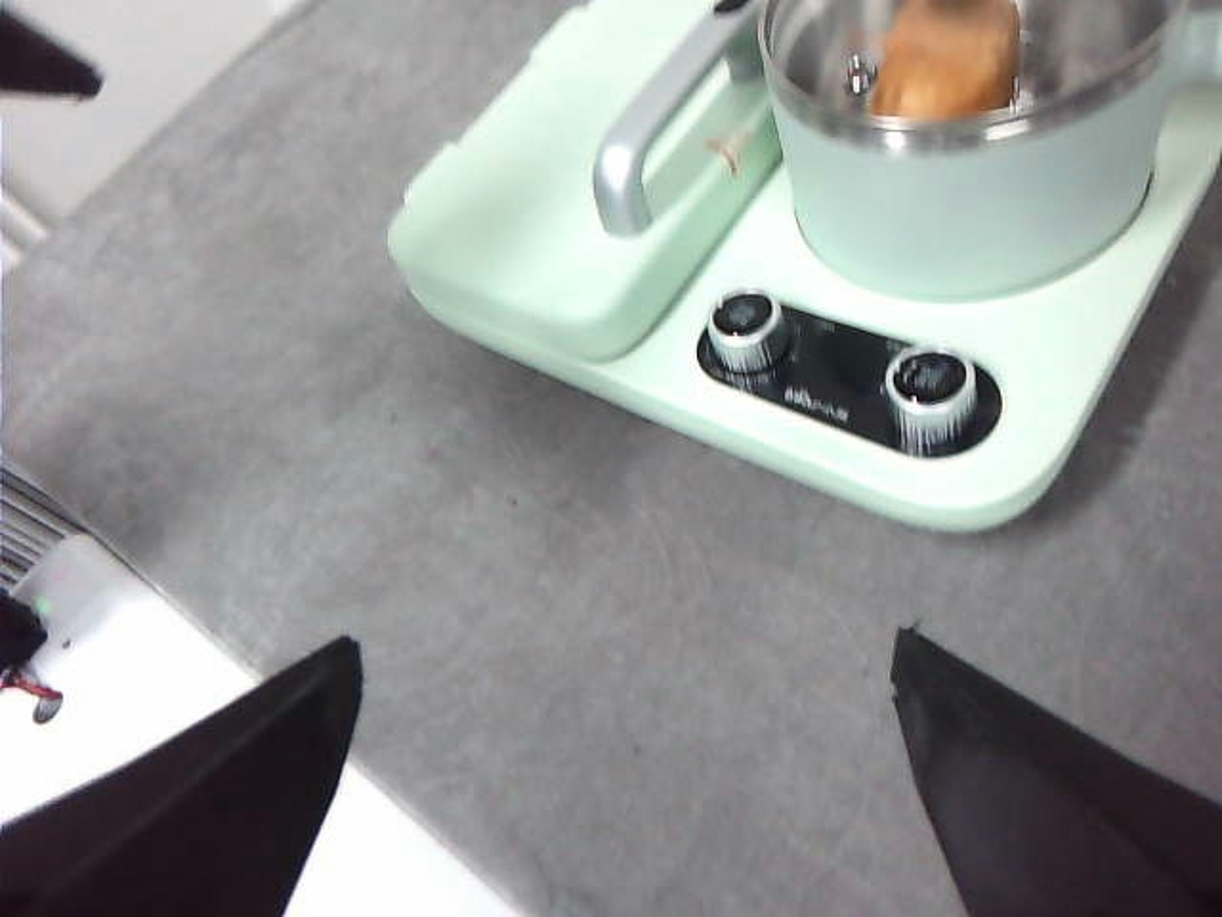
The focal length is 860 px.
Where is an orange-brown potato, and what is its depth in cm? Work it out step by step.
Position in the image: (948, 67)
Edge pixels: (884, 60), (1018, 60)
Span in the image = 1018 - 884 = 134 px
True span ≈ 5.0 cm
Depth = focal length × true span / span in the image = 860 × 5.0 / 134 = 32.1 cm
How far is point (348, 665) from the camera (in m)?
0.117
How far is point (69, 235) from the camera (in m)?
0.750
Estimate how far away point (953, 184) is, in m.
0.318
